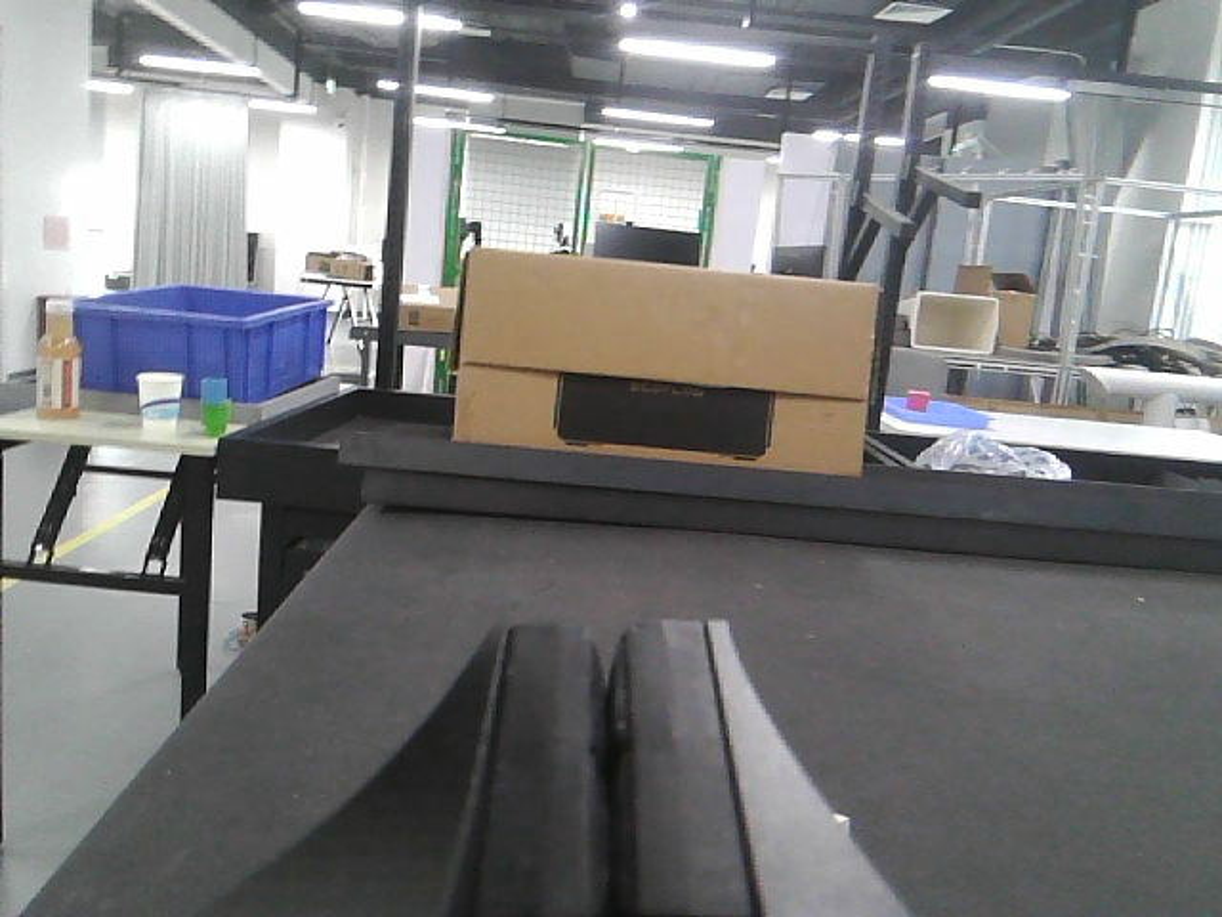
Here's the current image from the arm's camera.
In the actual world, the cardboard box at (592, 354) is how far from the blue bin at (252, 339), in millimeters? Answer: approx 833 mm
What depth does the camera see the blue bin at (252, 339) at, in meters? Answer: The blue bin at (252, 339) sits about 1.629 m away.
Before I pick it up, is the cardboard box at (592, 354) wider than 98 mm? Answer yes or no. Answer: yes
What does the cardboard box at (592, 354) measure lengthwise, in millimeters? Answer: My estimate is 459 mm.
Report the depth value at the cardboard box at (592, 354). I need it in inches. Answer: Close to 41.1 in.
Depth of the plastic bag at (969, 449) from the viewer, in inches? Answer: About 74.7 in.
